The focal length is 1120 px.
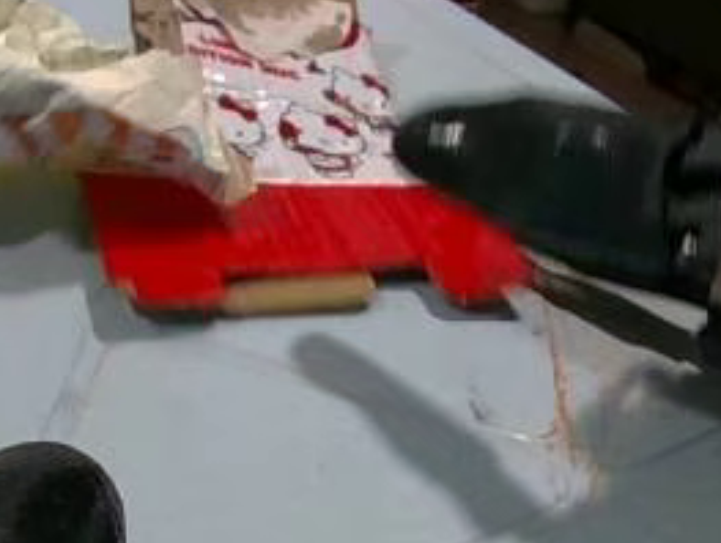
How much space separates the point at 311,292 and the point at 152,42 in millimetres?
114

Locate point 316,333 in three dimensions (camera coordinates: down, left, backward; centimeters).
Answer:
(1.6, 1.0, -26.8)

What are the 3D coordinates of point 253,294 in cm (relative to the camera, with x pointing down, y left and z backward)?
(0.7, 2.6, -27.2)

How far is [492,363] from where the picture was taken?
0.27m

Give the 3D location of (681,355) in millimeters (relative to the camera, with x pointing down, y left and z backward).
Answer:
(22, -84, -288)

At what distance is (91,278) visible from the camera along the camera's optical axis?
0.884 ft

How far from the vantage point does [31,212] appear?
0.942 ft

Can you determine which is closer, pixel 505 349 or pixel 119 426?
pixel 119 426

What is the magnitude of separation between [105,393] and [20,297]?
38mm

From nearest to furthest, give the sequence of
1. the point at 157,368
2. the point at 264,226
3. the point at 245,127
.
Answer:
the point at 157,368 < the point at 264,226 < the point at 245,127

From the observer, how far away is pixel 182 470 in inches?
8.68

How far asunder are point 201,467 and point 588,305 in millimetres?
126

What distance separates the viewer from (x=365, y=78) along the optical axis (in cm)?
38.8

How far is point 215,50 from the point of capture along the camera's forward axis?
0.36m

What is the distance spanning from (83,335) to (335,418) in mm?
60

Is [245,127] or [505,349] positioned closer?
[505,349]

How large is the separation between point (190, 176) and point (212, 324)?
42 millimetres

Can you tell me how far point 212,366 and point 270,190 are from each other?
72 millimetres

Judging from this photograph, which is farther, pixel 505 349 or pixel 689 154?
pixel 505 349

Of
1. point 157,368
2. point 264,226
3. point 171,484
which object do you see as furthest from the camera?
point 264,226

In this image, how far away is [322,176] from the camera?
1.059 feet

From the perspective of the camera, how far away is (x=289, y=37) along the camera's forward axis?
0.39 metres

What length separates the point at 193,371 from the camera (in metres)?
0.25
